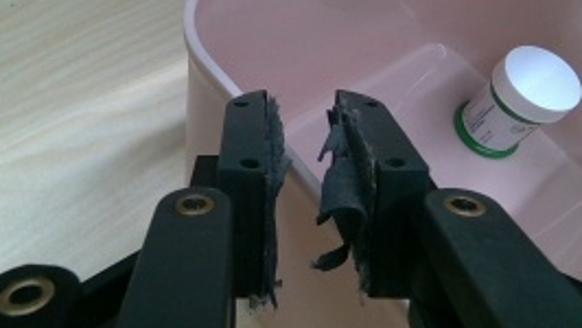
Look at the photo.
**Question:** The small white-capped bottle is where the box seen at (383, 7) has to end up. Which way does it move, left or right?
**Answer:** right

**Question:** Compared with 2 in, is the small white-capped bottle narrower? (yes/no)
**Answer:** Yes

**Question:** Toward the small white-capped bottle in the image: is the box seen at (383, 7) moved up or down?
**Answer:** down

